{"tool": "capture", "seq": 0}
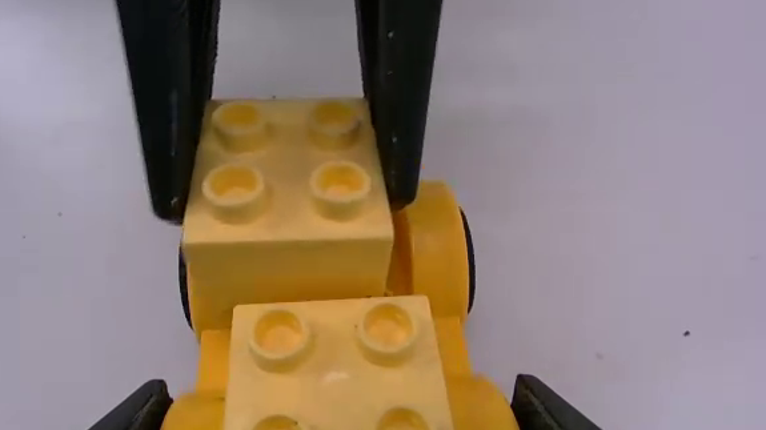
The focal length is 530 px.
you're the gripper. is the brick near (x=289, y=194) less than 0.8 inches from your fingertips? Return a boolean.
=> false
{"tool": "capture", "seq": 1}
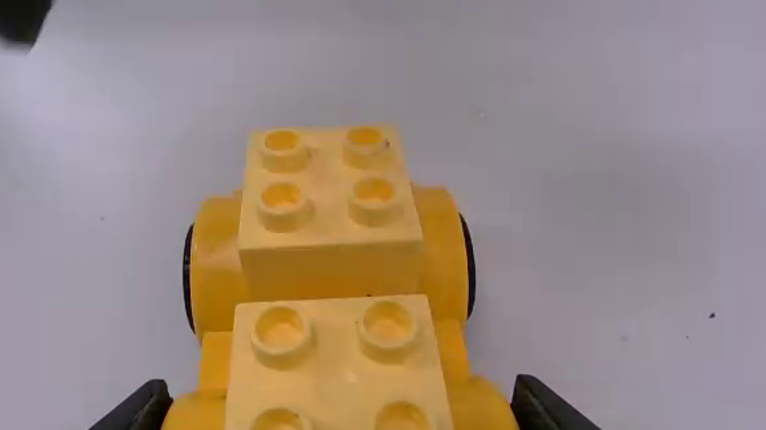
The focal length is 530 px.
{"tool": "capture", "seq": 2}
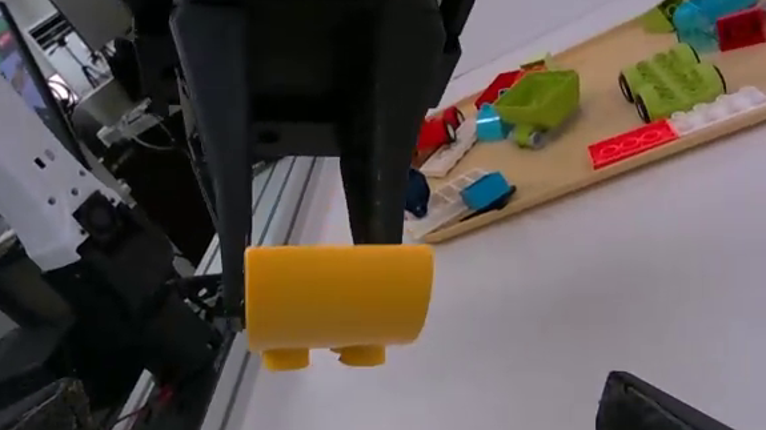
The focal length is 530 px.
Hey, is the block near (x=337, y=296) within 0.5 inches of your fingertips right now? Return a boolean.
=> false
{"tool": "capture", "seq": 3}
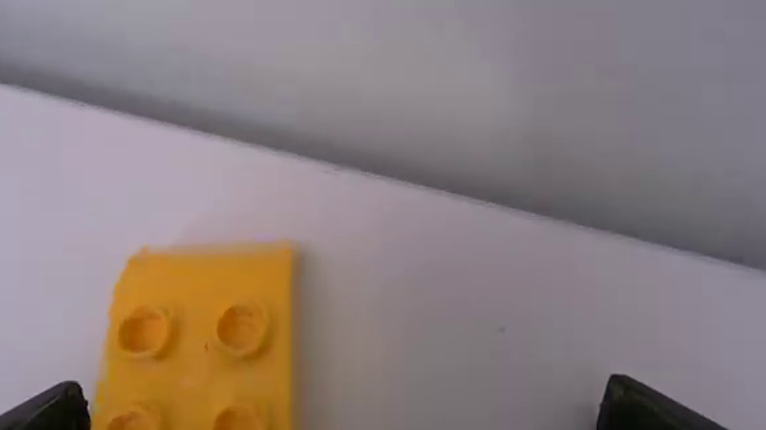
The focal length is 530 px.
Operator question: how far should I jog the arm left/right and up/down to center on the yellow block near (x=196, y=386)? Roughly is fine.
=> left by 1 inch, then up by 0 inches
